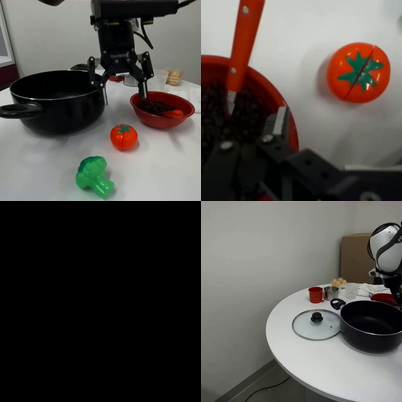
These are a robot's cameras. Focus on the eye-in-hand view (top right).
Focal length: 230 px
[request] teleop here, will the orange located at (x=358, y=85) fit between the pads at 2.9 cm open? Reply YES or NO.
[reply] NO
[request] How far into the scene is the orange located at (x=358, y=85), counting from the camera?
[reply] 19.7 cm
